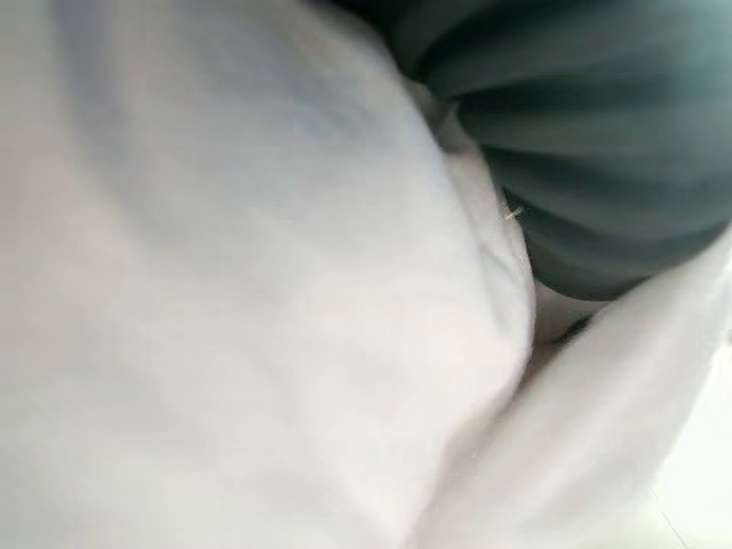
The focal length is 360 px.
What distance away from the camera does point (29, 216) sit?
0.253 feet

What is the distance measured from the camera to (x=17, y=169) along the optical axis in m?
0.076

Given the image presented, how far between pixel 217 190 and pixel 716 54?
77 millimetres

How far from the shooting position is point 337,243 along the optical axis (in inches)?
2.34

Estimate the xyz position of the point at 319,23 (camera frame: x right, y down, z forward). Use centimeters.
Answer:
(-0.8, -4.2, 5.5)

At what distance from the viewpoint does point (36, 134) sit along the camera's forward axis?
7.7 centimetres

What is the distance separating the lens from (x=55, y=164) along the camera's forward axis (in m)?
0.073

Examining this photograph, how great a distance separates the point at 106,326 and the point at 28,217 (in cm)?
4.9

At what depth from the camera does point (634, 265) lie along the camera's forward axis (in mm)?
71

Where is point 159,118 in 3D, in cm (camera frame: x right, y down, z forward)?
(-3.5, -2.9, 5.8)

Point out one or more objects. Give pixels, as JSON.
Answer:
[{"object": "white garment", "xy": [251, 286]}]

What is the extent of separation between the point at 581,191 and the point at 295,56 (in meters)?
0.052

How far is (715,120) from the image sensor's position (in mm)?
53

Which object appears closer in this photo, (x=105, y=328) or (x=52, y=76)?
(x=105, y=328)

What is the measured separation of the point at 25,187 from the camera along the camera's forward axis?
0.077 meters

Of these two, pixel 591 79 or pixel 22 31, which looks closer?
pixel 591 79

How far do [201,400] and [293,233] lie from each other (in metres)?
0.030
